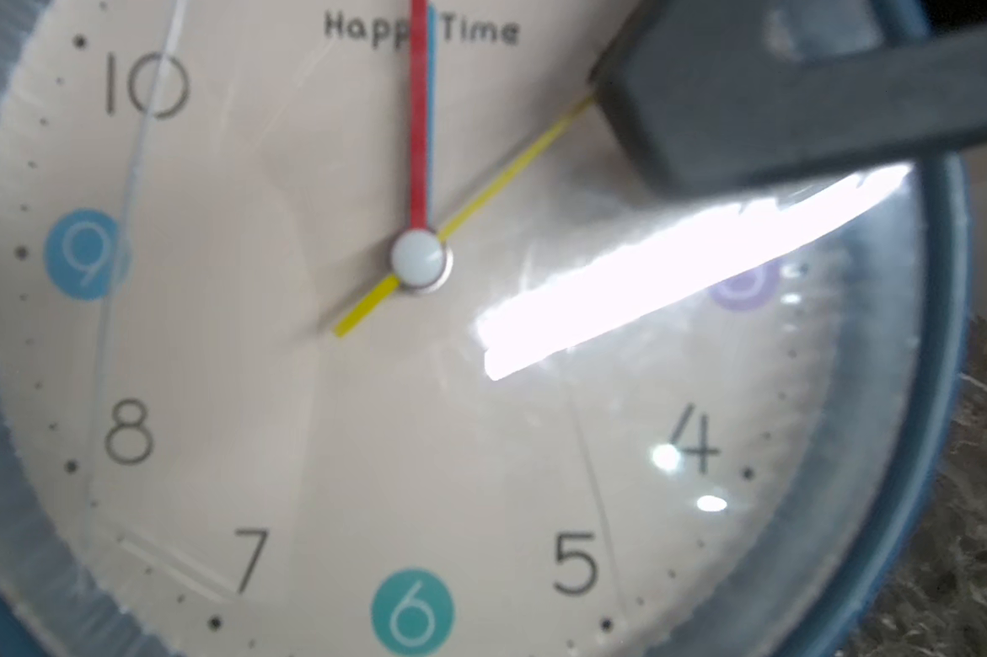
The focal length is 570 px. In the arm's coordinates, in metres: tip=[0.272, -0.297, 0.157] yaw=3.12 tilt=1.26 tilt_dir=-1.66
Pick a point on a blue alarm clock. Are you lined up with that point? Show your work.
Blue alarm clock: at (412, 270)
Spot straight below the gripper: (417, 605)
Offset right in the image ≈ -0.011 m
Offset up in the image ≈ 0.021 m
Image right, in the arm's axes = (cos(yaw), sin(yaw)) = (cos(3.12), sin(3.12)) = (-1.000, 0.022)
Image up, in the arm's axes = (-sin(yaw), cos(yaw)) = (-0.022, -1.000)
Move = offset right × image right + offset up × image up = -0.011 × (-1.000, 0.022) + 0.021 × (-0.022, -1.000) = (0.011, -0.021) m
Goal = tip + move = (0.272, -0.297) + (0.011, -0.021) = (0.283, -0.318) m
Distance to move = √(0.011² + (-0.021)²) = 0.024 m
Lined up (within 0.02 m)? 0.024 ≥ 0.02, so no
